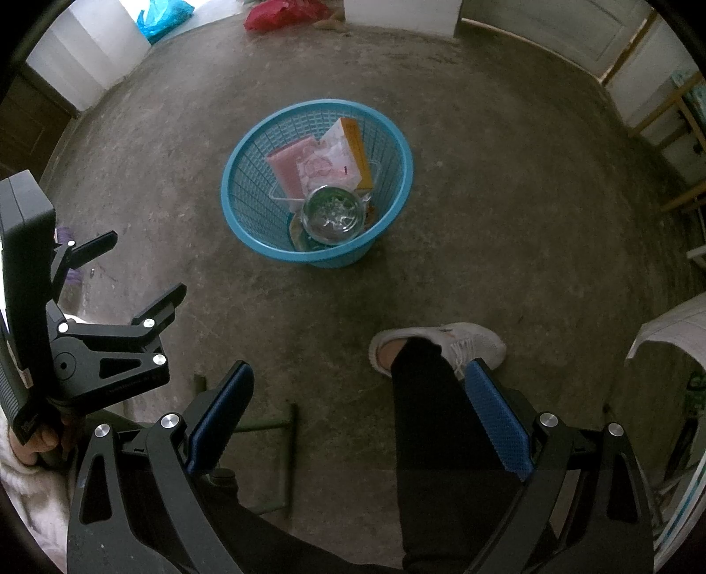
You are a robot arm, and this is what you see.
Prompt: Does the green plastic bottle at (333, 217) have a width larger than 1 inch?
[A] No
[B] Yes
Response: [B] Yes

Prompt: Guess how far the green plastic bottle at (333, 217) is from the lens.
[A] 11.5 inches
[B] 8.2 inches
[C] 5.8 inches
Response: [A] 11.5 inches

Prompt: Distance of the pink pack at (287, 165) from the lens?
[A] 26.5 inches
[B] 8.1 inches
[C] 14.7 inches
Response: [C] 14.7 inches

